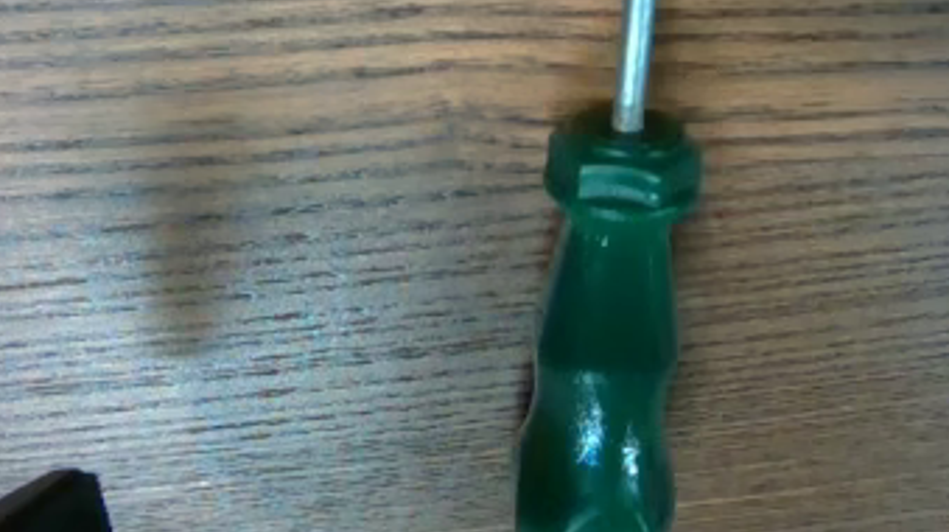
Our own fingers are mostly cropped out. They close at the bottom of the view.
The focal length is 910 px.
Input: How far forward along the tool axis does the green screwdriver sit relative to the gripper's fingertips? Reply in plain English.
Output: I'd say 0.8 cm.
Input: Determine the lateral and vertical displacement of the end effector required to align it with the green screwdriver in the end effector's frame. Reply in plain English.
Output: Jog 0.8 cm right and 3.6 cm up.
